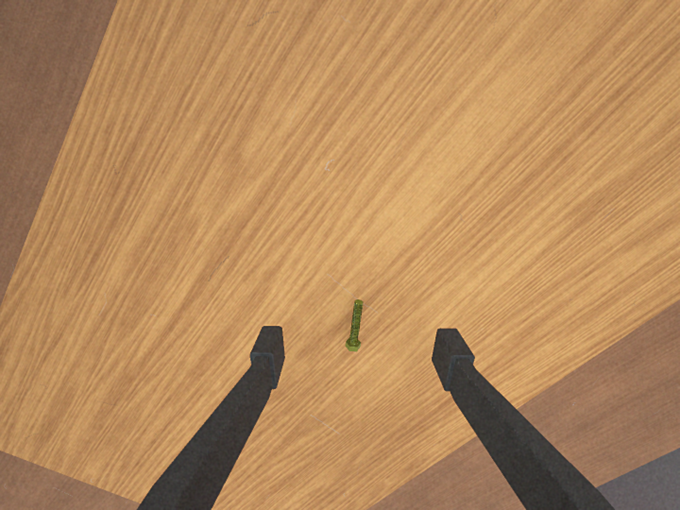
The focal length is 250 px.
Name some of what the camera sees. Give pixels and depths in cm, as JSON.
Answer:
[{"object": "bolt", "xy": [354, 329], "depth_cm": 17.0}]

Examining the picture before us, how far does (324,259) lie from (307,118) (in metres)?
0.079

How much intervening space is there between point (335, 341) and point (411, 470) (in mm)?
165

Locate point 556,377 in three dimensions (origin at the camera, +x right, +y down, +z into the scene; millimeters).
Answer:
(167, 94, 196)

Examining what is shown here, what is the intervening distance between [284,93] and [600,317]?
0.808 ft

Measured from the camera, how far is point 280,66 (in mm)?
123

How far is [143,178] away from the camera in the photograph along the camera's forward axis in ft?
0.466

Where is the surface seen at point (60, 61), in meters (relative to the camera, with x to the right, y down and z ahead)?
(-0.134, -0.093, 0.123)

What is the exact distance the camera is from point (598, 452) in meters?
0.229

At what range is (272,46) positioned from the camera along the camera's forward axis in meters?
0.120

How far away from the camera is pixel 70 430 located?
21.6 cm

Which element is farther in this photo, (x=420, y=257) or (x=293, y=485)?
(x=293, y=485)

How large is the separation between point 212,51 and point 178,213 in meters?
0.085

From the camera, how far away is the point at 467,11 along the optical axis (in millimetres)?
116

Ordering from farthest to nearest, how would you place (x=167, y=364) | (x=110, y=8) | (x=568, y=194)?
(x=167, y=364) > (x=568, y=194) > (x=110, y=8)

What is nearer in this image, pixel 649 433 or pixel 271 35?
pixel 271 35

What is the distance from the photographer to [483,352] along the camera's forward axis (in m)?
0.187

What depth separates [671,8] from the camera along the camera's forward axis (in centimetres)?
11.5
